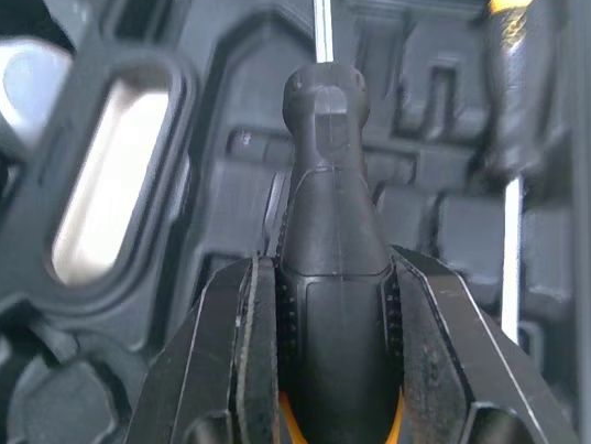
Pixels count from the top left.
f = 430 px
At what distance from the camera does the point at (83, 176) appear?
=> Maybe 5.9 in.
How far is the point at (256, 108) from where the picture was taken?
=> Close to 6.7 in.
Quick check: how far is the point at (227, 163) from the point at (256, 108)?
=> It comes to 1.0 in.
